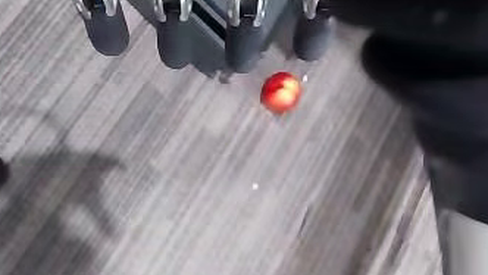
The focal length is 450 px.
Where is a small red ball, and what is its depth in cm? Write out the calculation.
Position in the image: (280, 96)
Edge pixels: (266, 107), (295, 78)
Apparent size = sqrt((295 - 266)^2 + (107 - 78)^2) = 41 px
Real size: about 6.2 cm
Distance = focal length * real size / apparent size = 450 * 6.2 / 41 = 68.0 cm
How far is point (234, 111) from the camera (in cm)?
70.3
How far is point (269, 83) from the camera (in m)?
0.696
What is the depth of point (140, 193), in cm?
63.4
